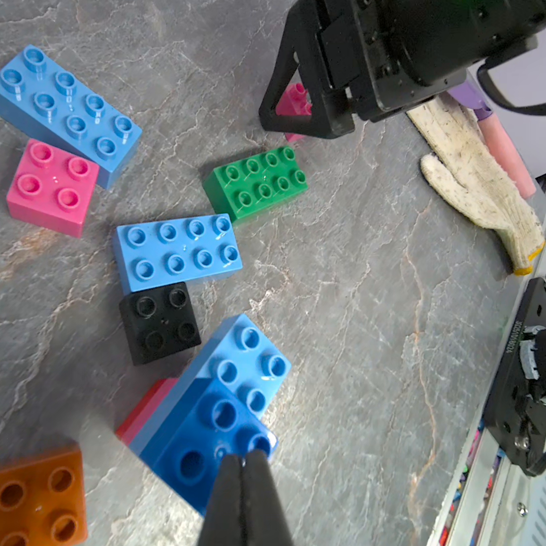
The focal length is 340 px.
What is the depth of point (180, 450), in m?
0.101
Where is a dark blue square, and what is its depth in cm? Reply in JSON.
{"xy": [196, 452], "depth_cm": 10.2}
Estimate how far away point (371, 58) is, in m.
0.160
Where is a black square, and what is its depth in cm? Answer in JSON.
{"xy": [161, 321], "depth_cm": 16.9}
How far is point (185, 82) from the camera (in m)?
0.231
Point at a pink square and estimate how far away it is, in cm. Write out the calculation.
Position in the image: (52, 185)
Endpoints: (41, 226), (64, 151)
Size in pixels = sqrt((64 - 41)^2 + (226 - 151)^2) = 78 px
Physical size ≈ 3.5 cm
Depth = focal length * physical size / size in pixels = 340 * 3.5 / 78 = 15.3 cm
